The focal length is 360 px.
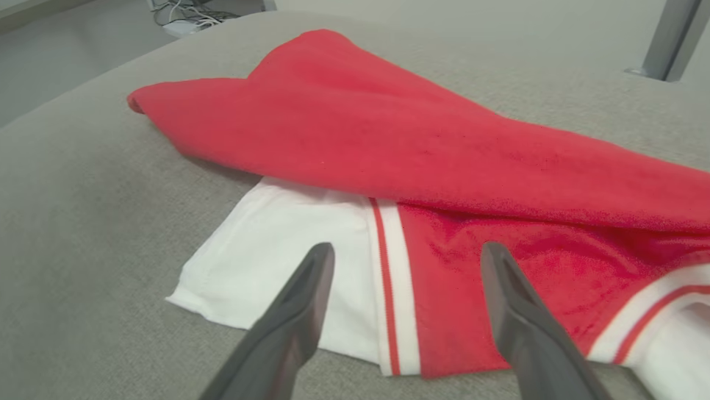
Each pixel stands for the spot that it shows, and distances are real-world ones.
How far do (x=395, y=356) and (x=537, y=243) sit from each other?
0.08 metres

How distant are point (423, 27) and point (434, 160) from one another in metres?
0.71

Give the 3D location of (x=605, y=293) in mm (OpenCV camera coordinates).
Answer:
(103, 38, 137)

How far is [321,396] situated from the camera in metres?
0.15

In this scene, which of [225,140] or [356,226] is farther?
[225,140]

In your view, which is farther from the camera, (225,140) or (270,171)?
(225,140)

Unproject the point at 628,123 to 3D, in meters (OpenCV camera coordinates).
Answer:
(0.193, -0.055, 0.238)

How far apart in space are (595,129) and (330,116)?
0.18 m

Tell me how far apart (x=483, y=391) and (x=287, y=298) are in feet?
0.33

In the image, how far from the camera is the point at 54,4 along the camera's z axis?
6.627 ft

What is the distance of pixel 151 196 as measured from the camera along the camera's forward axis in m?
0.27

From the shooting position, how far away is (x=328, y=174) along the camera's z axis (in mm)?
209

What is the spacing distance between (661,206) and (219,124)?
26.5cm

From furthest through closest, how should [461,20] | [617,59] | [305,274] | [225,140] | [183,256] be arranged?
[461,20], [617,59], [225,140], [183,256], [305,274]

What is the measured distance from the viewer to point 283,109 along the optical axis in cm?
25.4

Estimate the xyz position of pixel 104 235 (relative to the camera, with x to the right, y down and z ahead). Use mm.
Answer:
(-163, 24, 255)

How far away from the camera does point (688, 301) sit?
0.431 feet

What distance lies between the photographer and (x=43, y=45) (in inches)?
76.20

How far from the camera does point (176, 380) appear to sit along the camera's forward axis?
175mm

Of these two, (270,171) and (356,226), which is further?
(270,171)

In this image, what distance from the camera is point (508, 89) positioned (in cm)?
29.7

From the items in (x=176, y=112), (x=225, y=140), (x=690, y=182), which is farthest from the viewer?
(x=176, y=112)

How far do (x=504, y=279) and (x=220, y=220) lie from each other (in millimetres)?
195
